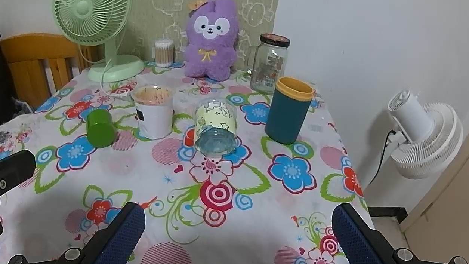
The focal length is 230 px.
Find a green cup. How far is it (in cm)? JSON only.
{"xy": [292, 96], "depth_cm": 35.5}
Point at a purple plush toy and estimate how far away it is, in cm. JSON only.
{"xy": [213, 27], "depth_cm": 52.7}
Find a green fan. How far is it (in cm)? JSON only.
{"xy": [90, 3], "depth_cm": 35.8}
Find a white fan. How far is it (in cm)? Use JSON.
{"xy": [431, 128], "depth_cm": 52.5}
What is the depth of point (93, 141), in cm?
32.5
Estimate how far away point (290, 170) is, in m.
0.362
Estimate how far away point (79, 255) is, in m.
0.060
